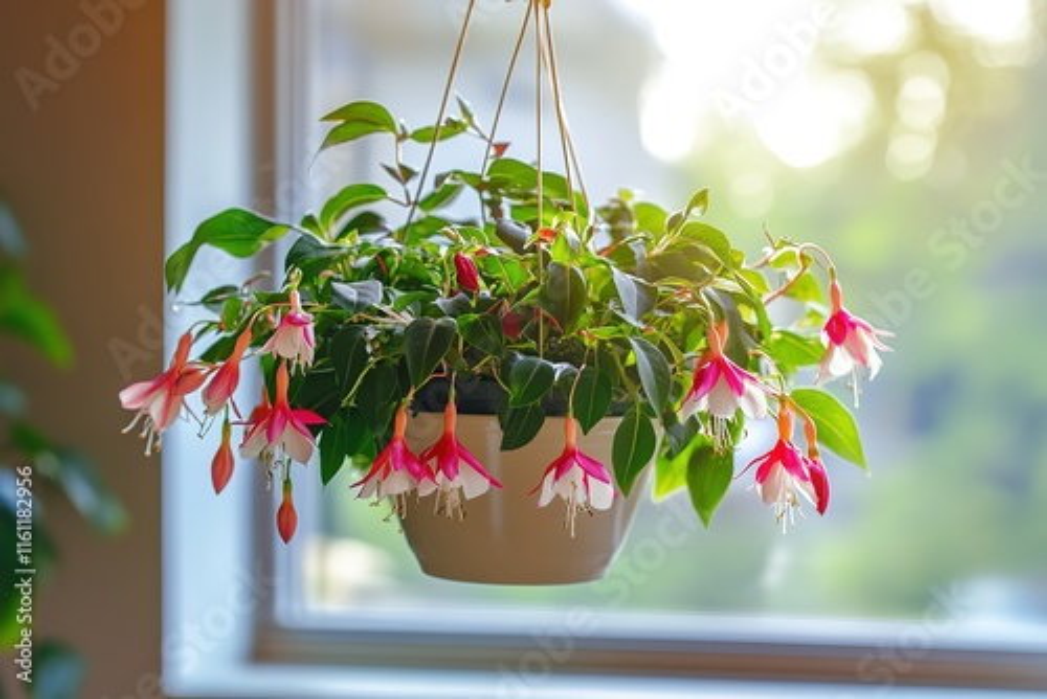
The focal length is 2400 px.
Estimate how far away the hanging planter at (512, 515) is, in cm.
147.5
